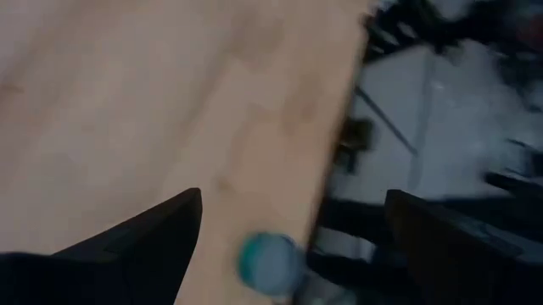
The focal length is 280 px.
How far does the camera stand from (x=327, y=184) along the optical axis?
0.390 m

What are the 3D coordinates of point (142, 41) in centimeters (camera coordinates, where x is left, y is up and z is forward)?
(12.3, 10.7, 25.5)

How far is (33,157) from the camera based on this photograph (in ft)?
0.653

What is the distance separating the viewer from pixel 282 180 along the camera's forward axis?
0.344 meters

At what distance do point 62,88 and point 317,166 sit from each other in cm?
29.3

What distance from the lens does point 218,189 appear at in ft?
0.947

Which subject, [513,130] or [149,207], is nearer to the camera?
[149,207]

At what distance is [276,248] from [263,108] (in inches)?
6.42

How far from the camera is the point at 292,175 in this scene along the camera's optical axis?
13.97 inches

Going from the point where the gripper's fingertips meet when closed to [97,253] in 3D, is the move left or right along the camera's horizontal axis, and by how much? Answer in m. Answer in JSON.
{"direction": "left", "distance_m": 0.047}

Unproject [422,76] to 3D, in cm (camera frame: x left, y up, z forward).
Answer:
(-138.7, 73.0, 252.9)

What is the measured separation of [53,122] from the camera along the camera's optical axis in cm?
20.8

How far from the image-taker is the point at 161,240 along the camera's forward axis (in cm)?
7.5

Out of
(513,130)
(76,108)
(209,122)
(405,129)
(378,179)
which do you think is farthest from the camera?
(513,130)

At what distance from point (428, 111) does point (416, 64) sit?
0.448m

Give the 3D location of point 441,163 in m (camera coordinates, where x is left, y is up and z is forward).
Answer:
(-1.532, -0.072, 2.484)

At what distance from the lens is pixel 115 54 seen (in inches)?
9.45

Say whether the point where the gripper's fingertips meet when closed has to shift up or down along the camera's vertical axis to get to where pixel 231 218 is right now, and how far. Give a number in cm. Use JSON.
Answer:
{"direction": "down", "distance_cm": 4.8}

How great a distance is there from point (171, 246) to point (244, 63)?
280mm

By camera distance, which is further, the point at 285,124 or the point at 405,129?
the point at 405,129

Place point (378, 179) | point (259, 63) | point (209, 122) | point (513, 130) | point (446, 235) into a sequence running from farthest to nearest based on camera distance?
point (513, 130) → point (378, 179) → point (259, 63) → point (209, 122) → point (446, 235)

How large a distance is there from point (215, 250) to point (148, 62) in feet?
0.640

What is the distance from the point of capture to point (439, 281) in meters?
0.079

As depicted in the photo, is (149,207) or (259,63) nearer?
(149,207)

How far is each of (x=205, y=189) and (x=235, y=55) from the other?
0.519 feet

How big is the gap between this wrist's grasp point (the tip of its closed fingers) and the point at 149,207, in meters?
0.184

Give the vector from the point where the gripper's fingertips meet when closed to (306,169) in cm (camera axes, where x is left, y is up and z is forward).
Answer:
(-3.5, -0.1, 26.2)
